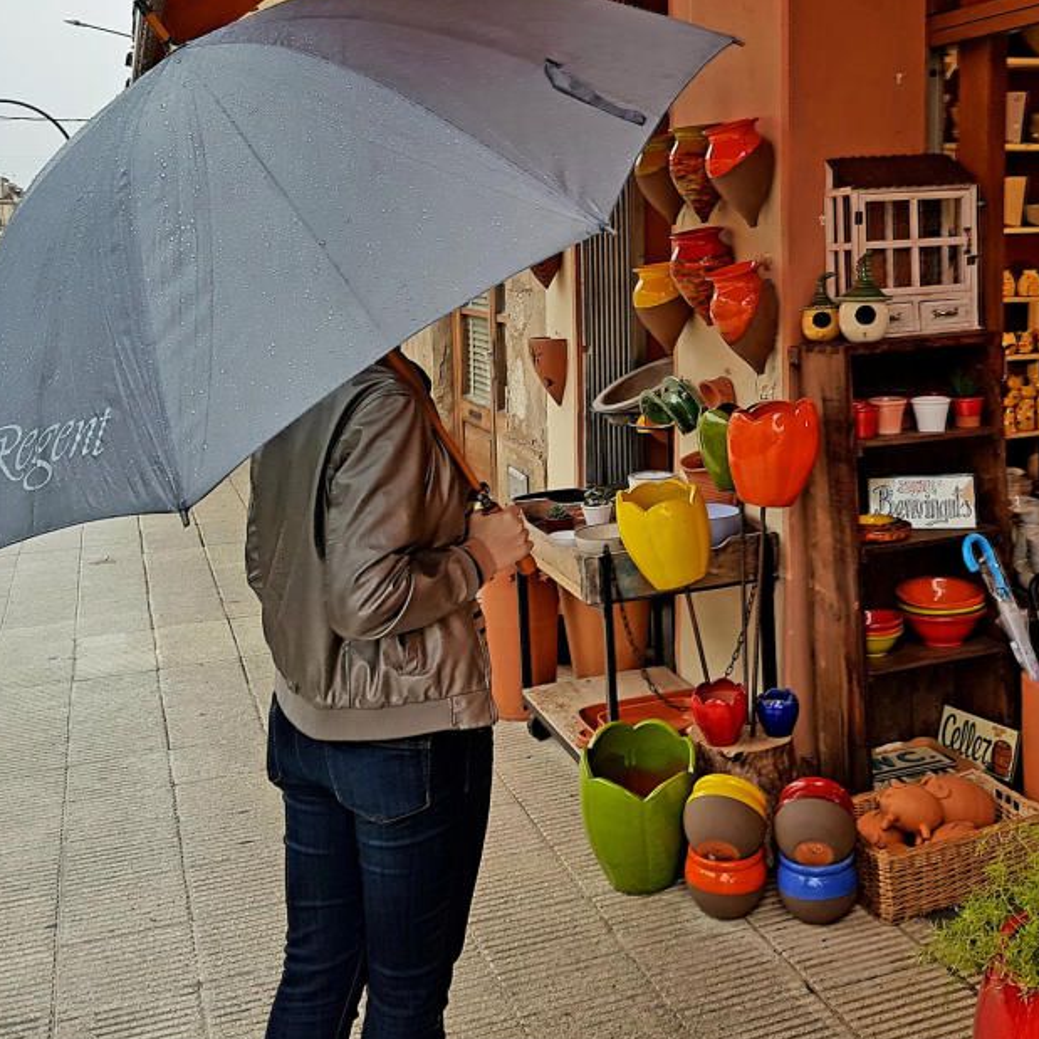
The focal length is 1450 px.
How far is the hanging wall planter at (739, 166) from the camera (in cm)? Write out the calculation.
Endpoints: (750, 118), (750, 227)
Actual span ≈ 30.8 cm
Span in pixels = 227 - 118 = 109 px
Depth = focal length · actual span / span in pixels = 1450 · 30.8 / 109 = 409.7 cm
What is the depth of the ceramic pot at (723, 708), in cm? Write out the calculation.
Endpoints: (719, 678), (719, 747)
Actual span ≈ 18.5 cm
Span in pixels = 747 - 678 = 69 px
Depth = focal length · actual span / span in pixels = 1450 · 18.5 / 69 = 388.8 cm
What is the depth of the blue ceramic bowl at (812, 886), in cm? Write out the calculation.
Endpoints: (776, 890), (858, 890)
Actual span ≈ 20.0 cm
Span in pixels = 858 - 776 = 82 px
Depth = focal length · actual span / span in pixels = 1450 · 20.0 / 82 = 353.7 cm
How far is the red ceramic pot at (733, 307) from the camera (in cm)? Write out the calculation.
Endpoints: (739, 261), (733, 344)
Actual span ≈ 23.7 cm
Span in pixels = √((739 - 733)² + (344 - 261)²) = 83 px
Depth = focal length · actual span / span in pixels = 1450 · 23.7 / 83 = 414.0 cm
